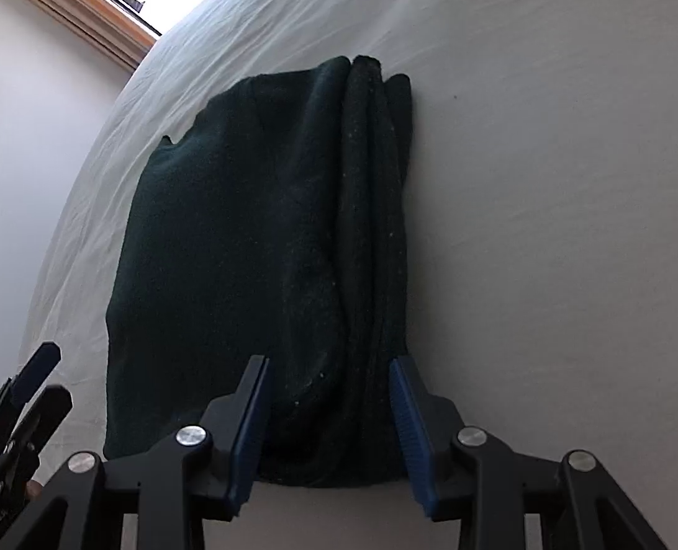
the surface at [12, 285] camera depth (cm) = 107.9
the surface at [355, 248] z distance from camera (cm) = 15.2
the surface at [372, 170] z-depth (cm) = 17.1
